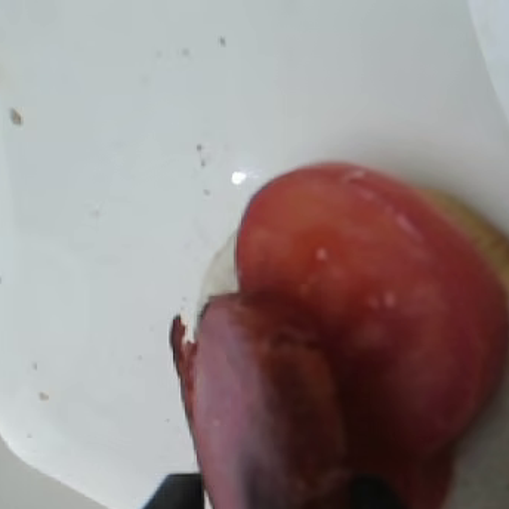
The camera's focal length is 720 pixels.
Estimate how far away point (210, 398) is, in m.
0.123
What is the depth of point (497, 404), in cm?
13.3
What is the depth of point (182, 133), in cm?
16.7
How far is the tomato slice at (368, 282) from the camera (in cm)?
13.1
